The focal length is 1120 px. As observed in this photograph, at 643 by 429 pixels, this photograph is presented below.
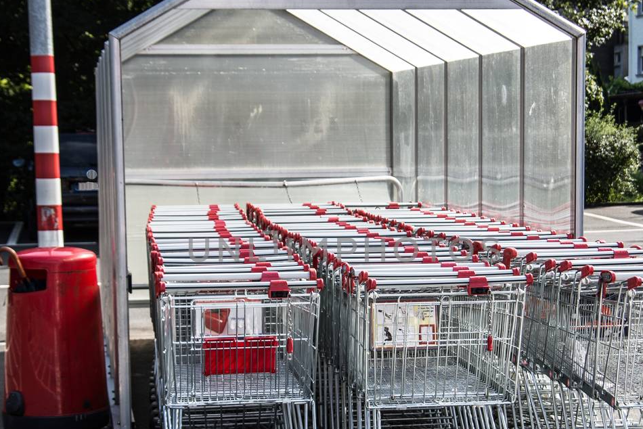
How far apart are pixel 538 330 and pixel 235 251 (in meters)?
1.74

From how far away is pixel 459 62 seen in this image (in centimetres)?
1022

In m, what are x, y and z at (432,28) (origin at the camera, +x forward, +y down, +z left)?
(9.46, -1.57, -0.94)

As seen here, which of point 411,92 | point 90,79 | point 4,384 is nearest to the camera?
point 4,384

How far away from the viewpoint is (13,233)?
19.0 m

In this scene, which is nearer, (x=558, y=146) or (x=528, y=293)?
(x=528, y=293)

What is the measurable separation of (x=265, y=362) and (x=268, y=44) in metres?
6.90

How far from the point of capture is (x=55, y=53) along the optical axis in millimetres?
19108

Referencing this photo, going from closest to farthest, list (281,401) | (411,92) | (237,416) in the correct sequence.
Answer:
(281,401) → (237,416) → (411,92)

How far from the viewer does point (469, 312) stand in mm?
5212

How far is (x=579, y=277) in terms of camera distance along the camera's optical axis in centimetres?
522

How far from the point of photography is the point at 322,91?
1187 centimetres

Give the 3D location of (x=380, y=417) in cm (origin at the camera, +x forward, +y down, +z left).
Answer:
(533, 97, -28)

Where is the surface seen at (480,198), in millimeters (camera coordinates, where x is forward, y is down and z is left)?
(9883, -140, -1408)

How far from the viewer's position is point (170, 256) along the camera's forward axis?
625 cm

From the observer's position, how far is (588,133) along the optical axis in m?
22.9

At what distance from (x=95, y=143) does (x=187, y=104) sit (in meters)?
7.14

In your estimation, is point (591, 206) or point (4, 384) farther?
point (591, 206)

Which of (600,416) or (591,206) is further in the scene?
(591,206)

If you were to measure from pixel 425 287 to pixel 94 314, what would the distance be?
7.95 ft

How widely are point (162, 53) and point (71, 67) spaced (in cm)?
869

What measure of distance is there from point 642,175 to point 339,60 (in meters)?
15.2

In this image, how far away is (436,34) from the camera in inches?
385
